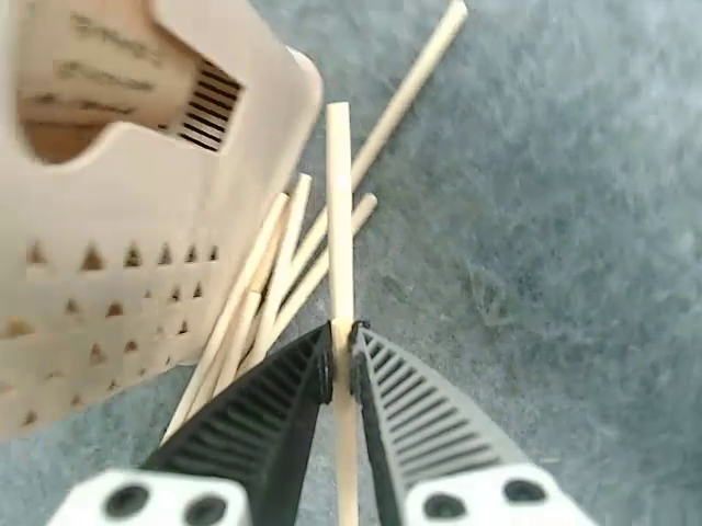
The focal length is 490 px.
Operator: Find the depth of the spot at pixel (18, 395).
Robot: 11.7 centimeters.
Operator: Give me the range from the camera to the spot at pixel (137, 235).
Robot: 13.2 centimeters.
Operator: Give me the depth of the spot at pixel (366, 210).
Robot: 20.1 centimeters.
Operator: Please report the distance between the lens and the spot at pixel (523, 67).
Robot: 18.7 centimeters.
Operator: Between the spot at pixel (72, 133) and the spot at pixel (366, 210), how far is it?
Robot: 11.6 centimeters.
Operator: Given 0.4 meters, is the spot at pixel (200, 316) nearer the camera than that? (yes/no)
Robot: Yes.
